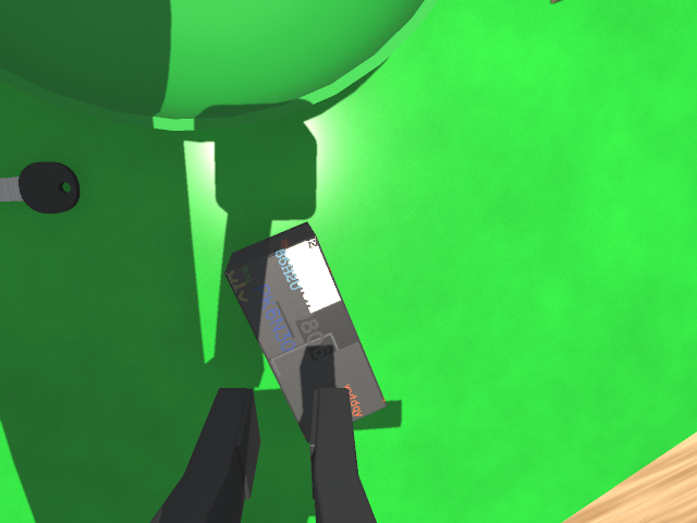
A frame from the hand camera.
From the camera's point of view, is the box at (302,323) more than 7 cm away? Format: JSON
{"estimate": true}
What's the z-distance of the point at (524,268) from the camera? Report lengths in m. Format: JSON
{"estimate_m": 0.204}
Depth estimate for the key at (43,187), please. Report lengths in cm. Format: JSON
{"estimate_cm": 15.9}
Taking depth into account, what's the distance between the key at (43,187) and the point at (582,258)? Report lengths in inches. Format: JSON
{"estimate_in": 8.8}
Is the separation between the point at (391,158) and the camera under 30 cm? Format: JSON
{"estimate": true}
